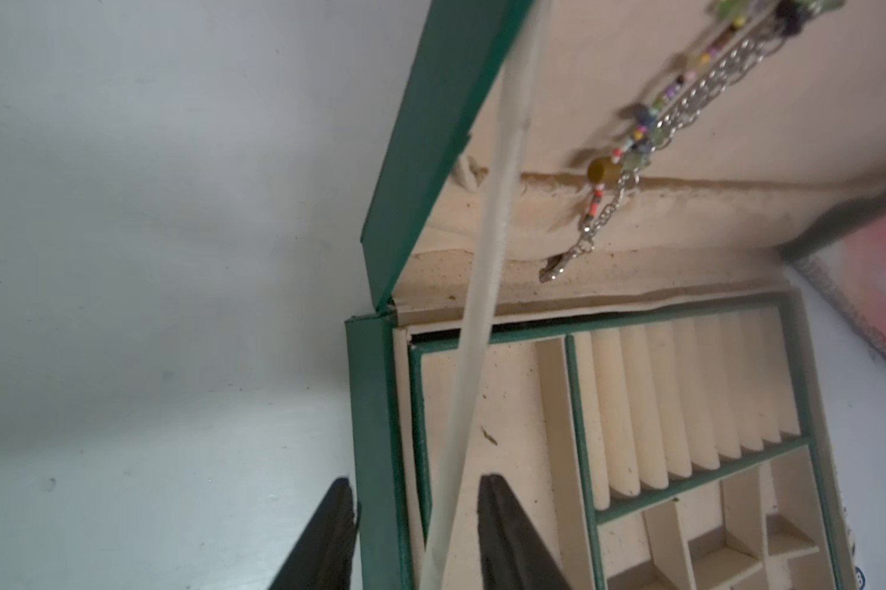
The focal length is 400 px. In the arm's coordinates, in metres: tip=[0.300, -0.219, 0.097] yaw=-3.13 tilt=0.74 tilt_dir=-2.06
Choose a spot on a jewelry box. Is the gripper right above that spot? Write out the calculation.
Jewelry box: at (374, 440)
Going straight down, the gripper lands at: (376, 455)
Gap right in the image ≈ 0.004 m
Gap up in the image ≈ 0.001 m
Image right, in the arm's axes = (cos(yaw), sin(yaw)) = (cos(-3.13), sin(-3.13)) = (-1.000, -0.012)
Image up, in the arm's axes = (-sin(yaw), cos(yaw)) = (0.012, -1.000)
Move = gap right * image right + gap up * image up = 0.004 * (-1.000, -0.012) + 0.001 * (0.012, -1.000) = (-0.004, -0.001) m
New position = tip + move = (0.300, -0.219) + (-0.004, -0.001) = (0.296, -0.220) m
Length of the move = sqrt((-0.004)^2 + (-0.001)^2) = 0.004 m
Lined up (within 0.02 m)? 0.004 < 0.02, so yes
